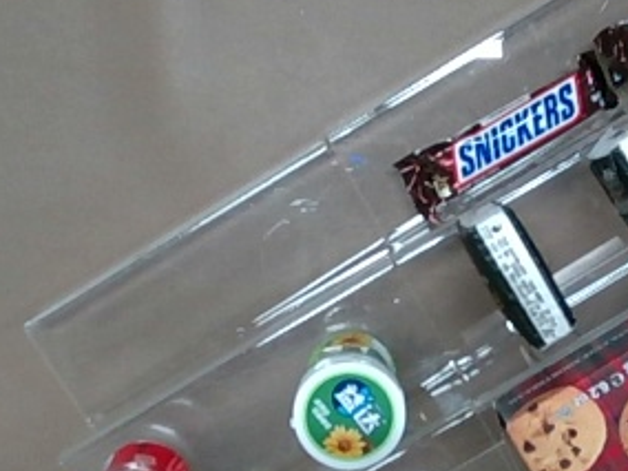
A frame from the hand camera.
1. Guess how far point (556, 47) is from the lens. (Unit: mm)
It's roughly 553 millimetres from the lens.
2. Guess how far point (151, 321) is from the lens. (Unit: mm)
It's roughly 586 millimetres from the lens.
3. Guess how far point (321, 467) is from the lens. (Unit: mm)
It's roughly 546 millimetres from the lens.
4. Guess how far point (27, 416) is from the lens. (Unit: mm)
It's roughly 600 millimetres from the lens.
